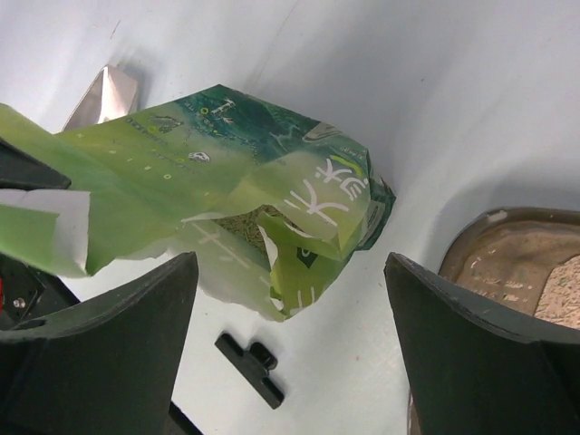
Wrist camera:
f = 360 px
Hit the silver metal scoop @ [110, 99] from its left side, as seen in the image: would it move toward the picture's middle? Yes.
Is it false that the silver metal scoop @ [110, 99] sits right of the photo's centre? Yes.
